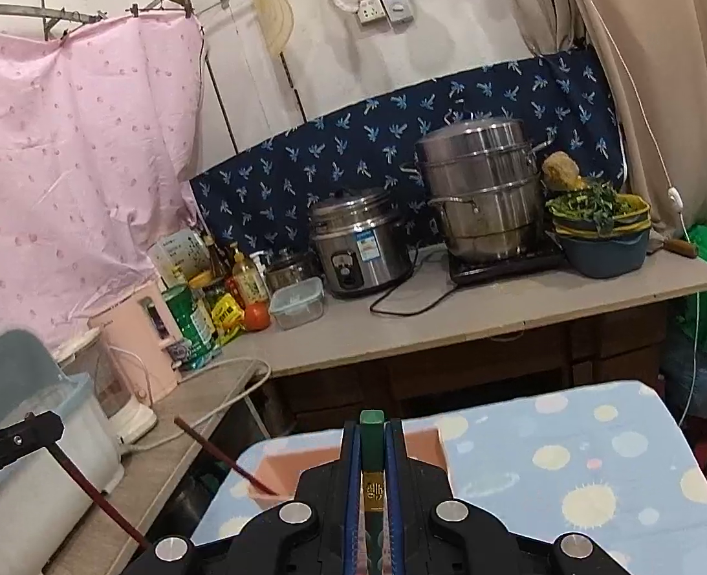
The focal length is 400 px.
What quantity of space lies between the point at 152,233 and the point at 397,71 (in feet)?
3.176

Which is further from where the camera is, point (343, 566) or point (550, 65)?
point (550, 65)

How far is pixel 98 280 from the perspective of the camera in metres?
0.913

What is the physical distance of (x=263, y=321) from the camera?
110.6 centimetres

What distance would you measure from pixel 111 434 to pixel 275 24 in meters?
1.129

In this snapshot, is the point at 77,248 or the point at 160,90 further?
the point at 160,90

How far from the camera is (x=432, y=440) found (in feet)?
1.119

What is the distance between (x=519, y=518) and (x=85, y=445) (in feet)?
2.011

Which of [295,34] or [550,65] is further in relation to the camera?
[295,34]

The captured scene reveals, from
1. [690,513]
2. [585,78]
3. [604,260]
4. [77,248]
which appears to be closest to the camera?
[690,513]

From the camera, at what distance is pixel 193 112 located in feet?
4.291

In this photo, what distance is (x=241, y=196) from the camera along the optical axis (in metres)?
1.366

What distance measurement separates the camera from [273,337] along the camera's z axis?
3.364ft

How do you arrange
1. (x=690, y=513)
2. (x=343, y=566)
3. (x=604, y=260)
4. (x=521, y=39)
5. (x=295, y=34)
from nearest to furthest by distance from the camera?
(x=343, y=566), (x=690, y=513), (x=604, y=260), (x=521, y=39), (x=295, y=34)

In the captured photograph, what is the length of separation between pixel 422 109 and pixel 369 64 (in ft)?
0.923

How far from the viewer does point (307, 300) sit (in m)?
1.014

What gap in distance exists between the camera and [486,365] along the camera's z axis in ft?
2.805

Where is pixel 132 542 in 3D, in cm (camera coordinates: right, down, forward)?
(-31.3, 33.7, 40.6)

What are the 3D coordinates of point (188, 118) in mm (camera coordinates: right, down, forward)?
(-600, -627, 1286)

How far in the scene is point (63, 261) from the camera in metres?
0.797

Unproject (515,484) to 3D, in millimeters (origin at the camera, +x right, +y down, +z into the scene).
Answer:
(189, 225, 398)

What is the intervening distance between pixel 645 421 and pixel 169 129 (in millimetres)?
1488

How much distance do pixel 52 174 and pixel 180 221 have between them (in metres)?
0.577
